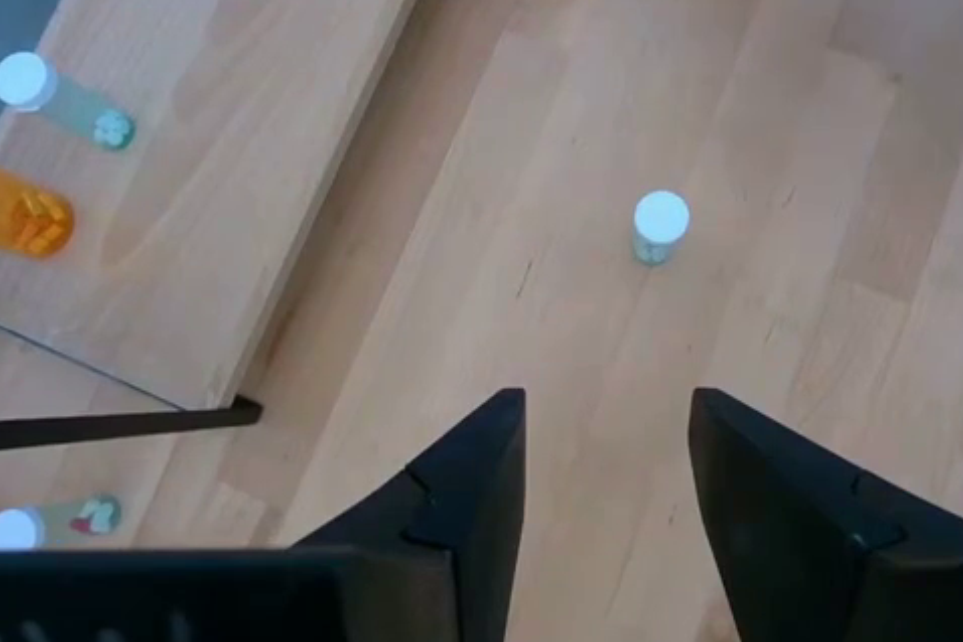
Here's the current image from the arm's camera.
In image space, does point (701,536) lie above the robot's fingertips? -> no
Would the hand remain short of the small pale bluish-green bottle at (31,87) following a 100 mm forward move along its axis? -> yes
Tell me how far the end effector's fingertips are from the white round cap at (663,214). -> 9.0 in
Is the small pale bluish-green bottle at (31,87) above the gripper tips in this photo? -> yes
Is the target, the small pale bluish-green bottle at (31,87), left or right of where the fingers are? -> left
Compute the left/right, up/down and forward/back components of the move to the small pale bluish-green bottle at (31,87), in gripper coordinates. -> 10.0 in to the left, 2.0 in up, 8.9 in forward
